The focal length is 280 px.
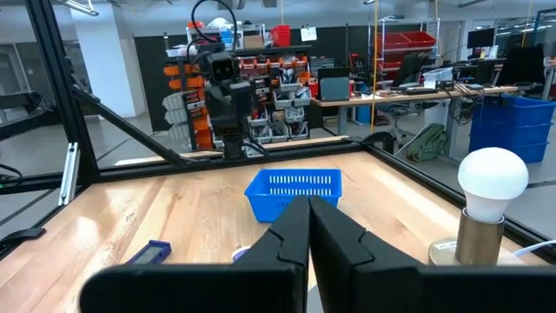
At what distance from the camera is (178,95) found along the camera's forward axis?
257.6 centimetres

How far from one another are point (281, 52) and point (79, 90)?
173.1 centimetres

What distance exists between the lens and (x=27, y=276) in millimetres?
372

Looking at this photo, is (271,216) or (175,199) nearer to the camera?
(271,216)

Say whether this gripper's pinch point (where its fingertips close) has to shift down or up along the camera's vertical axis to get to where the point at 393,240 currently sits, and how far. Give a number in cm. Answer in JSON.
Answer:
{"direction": "down", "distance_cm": 9.6}

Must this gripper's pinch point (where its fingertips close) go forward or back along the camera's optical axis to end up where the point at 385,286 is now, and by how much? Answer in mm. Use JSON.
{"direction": "back", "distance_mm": 65}

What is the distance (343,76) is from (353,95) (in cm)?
24.7

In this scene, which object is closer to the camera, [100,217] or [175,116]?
[100,217]

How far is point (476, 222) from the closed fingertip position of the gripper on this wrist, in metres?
0.274

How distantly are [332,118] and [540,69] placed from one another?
7.982 ft

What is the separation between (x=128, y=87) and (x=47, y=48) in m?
4.221

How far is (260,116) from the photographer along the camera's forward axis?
2293 millimetres

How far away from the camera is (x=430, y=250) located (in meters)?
0.340

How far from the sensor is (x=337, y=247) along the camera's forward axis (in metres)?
0.067

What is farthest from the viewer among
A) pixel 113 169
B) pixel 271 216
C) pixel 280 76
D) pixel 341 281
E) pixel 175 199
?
pixel 280 76

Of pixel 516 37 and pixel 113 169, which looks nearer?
pixel 113 169

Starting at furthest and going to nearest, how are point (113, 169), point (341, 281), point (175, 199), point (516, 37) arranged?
point (516, 37) → point (113, 169) → point (175, 199) → point (341, 281)

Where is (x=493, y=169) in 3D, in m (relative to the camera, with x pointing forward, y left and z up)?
(0.270, -0.208, -0.011)

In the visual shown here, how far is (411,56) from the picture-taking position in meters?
3.276

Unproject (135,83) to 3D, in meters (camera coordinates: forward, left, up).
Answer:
(4.393, 2.250, 1.184)

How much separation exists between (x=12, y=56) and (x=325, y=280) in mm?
5608

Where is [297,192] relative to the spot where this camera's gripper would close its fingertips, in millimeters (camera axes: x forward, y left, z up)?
(416, -24, -45)

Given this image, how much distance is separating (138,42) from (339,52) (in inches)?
104.38

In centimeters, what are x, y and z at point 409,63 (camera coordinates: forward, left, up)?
(329.3, -153.5, 111.2)

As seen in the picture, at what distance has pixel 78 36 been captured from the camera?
4.106 metres

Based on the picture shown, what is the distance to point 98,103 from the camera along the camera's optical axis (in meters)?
0.653

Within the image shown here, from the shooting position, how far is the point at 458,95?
229.0cm
